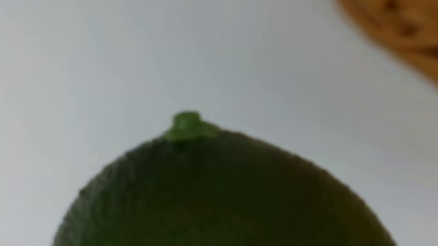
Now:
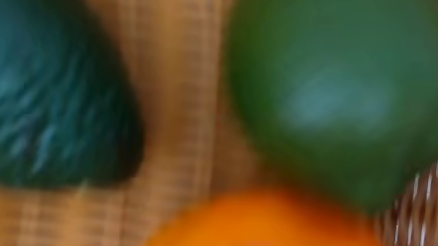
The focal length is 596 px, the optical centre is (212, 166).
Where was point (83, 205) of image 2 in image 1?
out of view
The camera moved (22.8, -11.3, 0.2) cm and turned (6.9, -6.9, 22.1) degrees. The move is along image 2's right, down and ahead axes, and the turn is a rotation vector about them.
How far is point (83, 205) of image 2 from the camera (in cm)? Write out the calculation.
Same point in image 1: out of view, so can't triangulate
Depth by eye ≈ 19.8 cm
